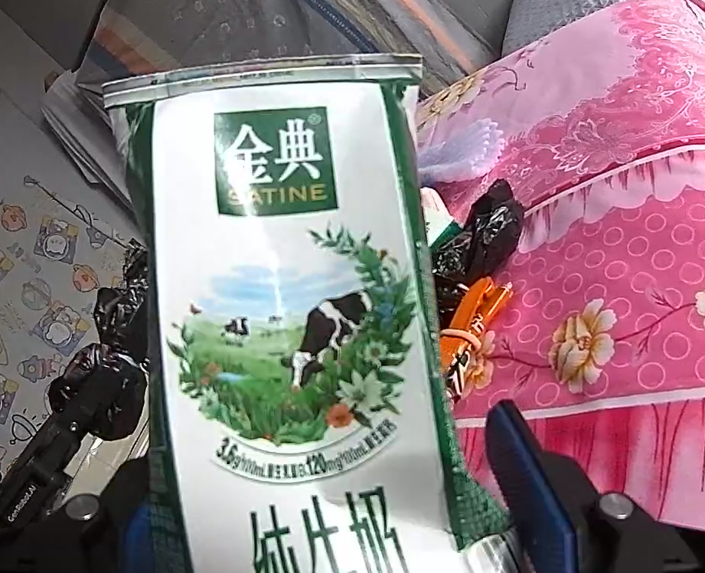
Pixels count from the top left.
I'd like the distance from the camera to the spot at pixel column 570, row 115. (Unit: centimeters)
39 cm
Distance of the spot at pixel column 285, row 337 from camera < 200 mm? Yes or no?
yes
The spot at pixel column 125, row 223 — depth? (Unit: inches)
108 in
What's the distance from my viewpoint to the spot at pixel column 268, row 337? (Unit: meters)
0.08 m
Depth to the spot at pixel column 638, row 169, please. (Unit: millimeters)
281 mm
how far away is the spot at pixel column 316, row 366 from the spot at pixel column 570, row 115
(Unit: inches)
16 in
